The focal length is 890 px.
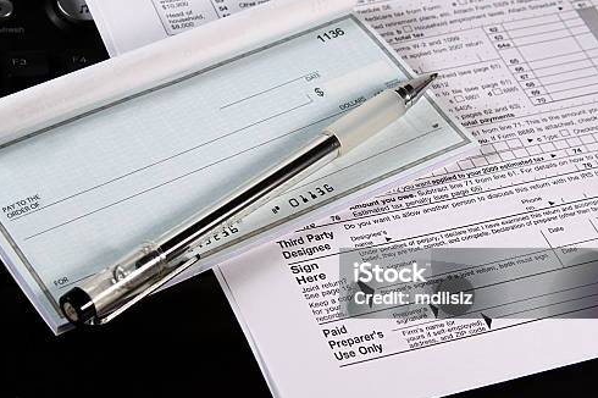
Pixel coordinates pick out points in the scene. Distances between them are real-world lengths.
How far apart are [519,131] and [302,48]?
0.12 metres

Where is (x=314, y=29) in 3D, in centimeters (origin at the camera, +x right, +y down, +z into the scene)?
(1, -9, 47)

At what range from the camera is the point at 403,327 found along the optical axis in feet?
1.22

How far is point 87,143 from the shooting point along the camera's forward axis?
397 mm

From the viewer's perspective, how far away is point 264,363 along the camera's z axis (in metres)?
0.36

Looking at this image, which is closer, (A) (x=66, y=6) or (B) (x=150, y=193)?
(B) (x=150, y=193)

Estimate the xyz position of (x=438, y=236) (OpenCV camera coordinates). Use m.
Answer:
(0.06, 0.02, 0.40)

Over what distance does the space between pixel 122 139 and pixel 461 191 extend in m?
0.16

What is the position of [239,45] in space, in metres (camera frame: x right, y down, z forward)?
(-0.03, -0.08, 0.45)

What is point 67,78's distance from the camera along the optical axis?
41 cm

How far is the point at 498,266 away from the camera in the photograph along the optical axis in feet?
1.30

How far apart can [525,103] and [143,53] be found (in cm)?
20

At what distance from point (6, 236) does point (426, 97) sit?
214 millimetres

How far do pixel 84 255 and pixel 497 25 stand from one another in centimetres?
28

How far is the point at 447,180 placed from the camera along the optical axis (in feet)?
1.40

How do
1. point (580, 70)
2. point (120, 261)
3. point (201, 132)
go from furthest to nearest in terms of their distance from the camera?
point (580, 70)
point (201, 132)
point (120, 261)

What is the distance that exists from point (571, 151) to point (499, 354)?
0.13 m

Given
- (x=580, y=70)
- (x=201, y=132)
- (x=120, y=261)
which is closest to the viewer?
(x=120, y=261)

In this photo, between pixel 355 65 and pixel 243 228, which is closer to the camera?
pixel 243 228

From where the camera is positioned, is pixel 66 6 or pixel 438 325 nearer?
pixel 438 325

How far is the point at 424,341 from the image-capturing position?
0.37 m

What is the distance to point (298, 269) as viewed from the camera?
1.26 feet

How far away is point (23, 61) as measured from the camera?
0.43m
